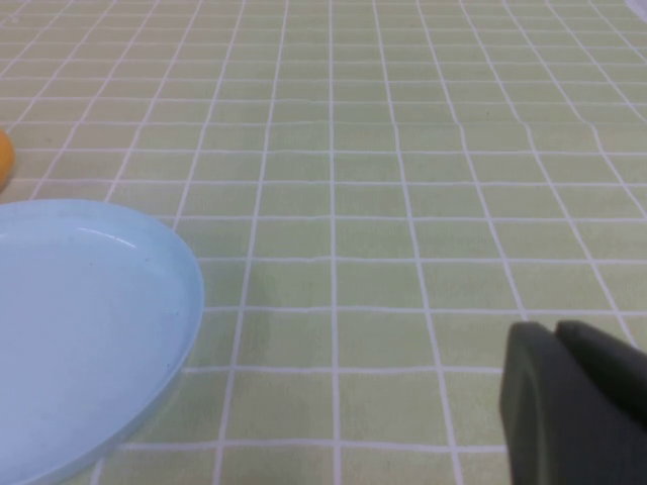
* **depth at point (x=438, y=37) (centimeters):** 58.3
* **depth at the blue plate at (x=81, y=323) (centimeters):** 29.3
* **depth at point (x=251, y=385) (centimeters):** 27.0
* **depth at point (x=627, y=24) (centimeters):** 62.7
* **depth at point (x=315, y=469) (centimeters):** 24.1
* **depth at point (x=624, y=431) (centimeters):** 7.7
